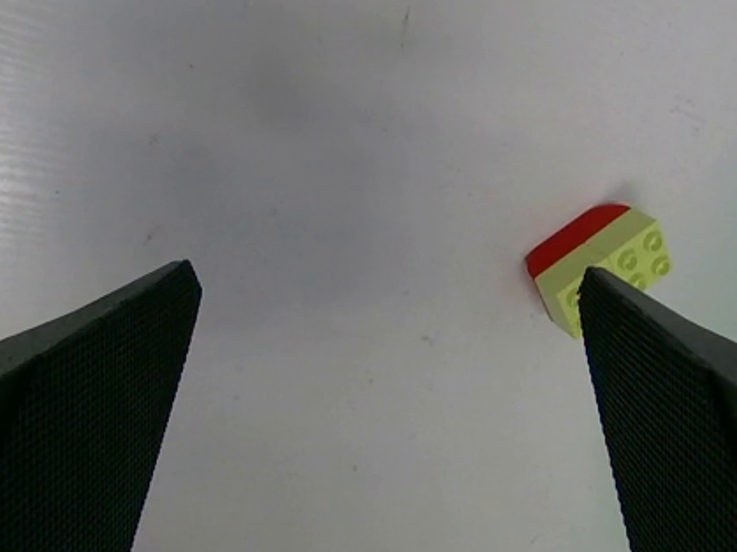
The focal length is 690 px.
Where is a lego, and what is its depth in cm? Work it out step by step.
Pixel: (616, 239)
Edge pixels: (543, 301), (655, 221)
Apparent span = √((655 - 543)² + (301 - 221)²) = 138 px
True span ≈ 6.6 cm
Depth = focal length × true span / apparent span = 690 × 6.6 / 138 = 33.0 cm
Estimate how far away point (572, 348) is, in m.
0.39
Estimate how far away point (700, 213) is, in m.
0.39
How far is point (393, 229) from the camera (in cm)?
31.5
